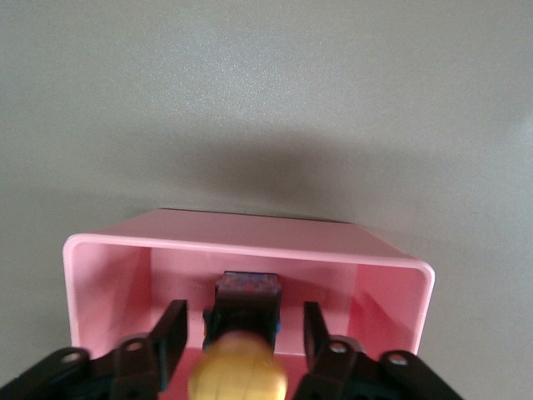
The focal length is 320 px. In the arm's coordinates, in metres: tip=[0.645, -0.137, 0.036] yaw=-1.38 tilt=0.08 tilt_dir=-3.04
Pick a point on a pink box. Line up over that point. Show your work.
Pink box: pixel (161, 256)
Where the gripper would land: (247, 318)
Error right in the image ~ -0.053 m
Error up in the image ~ 0.020 m
Image right, in the arm's axes = (cos(yaw), sin(yaw)) = (cos(-1.38), sin(-1.38)) = (0.190, -0.982)
Image up, in the arm's axes = (-sin(yaw), cos(yaw)) = (0.982, 0.190)
Move = error right * image right + error up * image up = -0.053 * (0.190, -0.982) + 0.020 * (0.982, 0.190) = (0.010, 0.056) m
New position = tip + move = (0.645, -0.137) + (0.010, 0.056) = (0.655, -0.081) m
Length of the move = sqrt(0.010**2 + 0.056**2) = 0.057 m
Already lined up (within 0.02 m)? 0.057 >= 0.02, so no
